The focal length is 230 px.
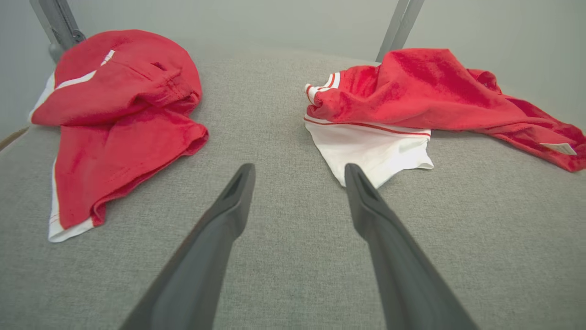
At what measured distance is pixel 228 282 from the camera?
0.536 feet

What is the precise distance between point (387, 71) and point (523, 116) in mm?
229

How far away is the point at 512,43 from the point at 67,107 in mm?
1115

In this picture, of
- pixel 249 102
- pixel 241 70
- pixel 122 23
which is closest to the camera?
pixel 249 102

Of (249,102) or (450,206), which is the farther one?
(249,102)

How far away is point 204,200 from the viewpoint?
0.638 ft

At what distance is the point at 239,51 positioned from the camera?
0.395 m

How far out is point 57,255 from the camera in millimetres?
155

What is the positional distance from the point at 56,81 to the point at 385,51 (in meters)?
0.806

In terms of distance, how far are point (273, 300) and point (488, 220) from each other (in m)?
0.225

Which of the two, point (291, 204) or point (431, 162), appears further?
point (431, 162)

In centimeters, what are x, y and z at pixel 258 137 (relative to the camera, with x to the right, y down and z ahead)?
(-3.9, -2.2, 24.7)

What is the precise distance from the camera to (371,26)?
0.674 m

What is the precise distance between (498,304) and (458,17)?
0.793m

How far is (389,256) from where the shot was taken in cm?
6.5

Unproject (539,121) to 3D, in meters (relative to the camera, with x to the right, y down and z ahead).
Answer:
(0.343, -0.049, 0.291)

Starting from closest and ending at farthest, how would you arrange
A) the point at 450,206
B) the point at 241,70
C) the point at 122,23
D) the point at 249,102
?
the point at 450,206 → the point at 249,102 → the point at 241,70 → the point at 122,23

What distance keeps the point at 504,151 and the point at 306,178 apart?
11.08 inches

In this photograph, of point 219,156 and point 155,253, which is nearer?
point 155,253

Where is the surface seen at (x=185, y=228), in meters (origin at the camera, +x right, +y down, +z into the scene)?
(-0.088, 0.059, 0.179)

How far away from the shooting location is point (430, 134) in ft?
0.947

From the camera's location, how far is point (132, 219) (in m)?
0.177

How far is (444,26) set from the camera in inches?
26.38
